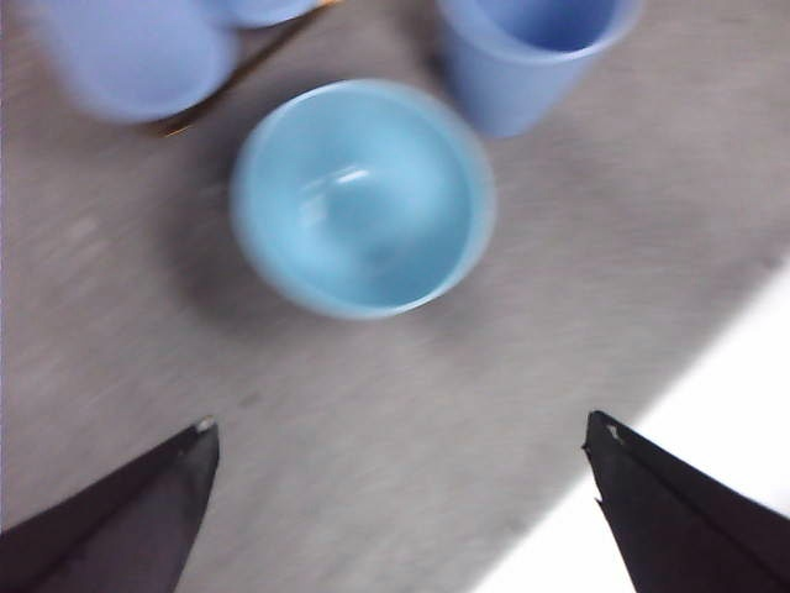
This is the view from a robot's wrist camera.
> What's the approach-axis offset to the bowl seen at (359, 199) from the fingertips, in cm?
Roughly 21.3 centimetres ahead of the tips.
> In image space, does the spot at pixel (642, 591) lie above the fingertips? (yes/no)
No.
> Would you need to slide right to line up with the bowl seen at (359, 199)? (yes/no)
no
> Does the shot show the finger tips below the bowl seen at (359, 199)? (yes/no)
Yes.
